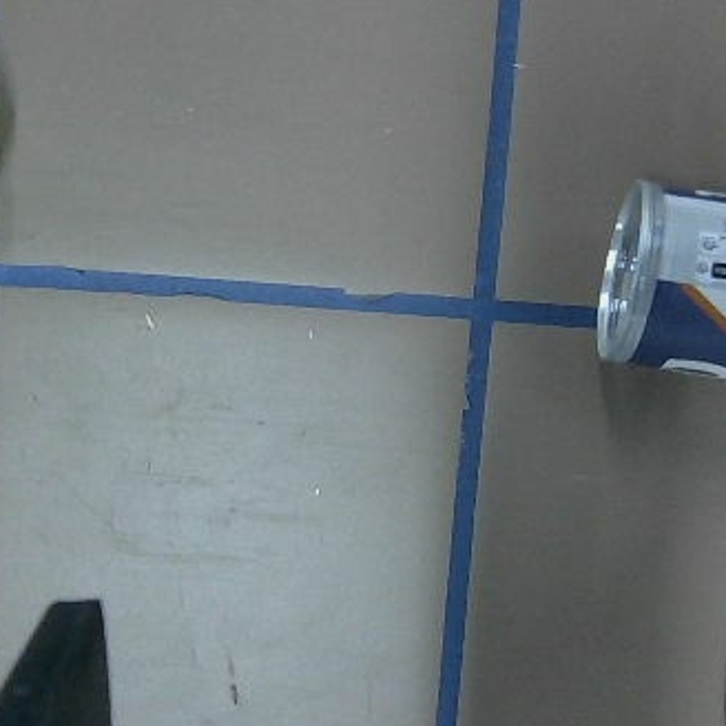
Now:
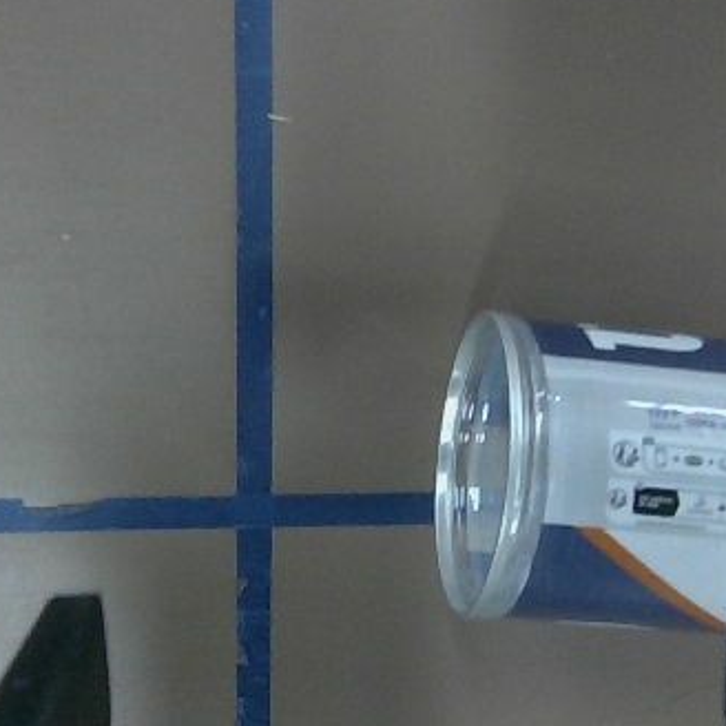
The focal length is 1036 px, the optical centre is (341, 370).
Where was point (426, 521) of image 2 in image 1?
[591, 324]
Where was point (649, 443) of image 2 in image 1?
[723, 239]
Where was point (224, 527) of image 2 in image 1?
[463, 318]
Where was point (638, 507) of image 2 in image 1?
[714, 274]
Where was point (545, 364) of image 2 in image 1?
[665, 200]
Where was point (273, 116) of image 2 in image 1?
[515, 65]
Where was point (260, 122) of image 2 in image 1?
[507, 68]
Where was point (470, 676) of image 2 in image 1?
[612, 433]
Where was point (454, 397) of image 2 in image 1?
[615, 242]
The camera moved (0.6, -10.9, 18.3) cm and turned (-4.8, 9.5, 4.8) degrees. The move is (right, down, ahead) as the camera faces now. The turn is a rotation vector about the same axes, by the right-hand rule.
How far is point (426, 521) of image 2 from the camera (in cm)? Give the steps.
Same point in image 1: (591, 324)
Lens distortion: small
With the camera's turn undone = (591, 324) rotated by (4.8, -9.5, -4.8) degrees = (408, 225)
Shift in y = 225 - 521 = -296 px
Pixels from centre = 225 - 370 = -145 px
Depth = (focal length * move down - pixels from centre * move ahead) / shift = (1036 * (-10.9) - (-145) * 18.3) / (-296) = (-11292.4 - (-2653.5)) / (-296) = -8638.9 / (-296) = 29.2 cm
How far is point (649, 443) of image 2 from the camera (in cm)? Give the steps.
Same point in image 1: (723, 239)
Lens distortion: small
With the camera's turn undone = (723, 239) rotated by (4.8, -9.5, -4.8) degrees = (527, 134)
Shift in y = 134 - 443 = -309 px
Pixels from centre = 134 - 370 = -236 px
Depth = (focal length * move down - pixels from centre * move ahead) / shift = (1036 * (-10.9) - (-236) * 18.3) / (-309) = (-11292.4 - (-4318.8)) / (-309) = -6973.6 / (-309) = 22.6 cm
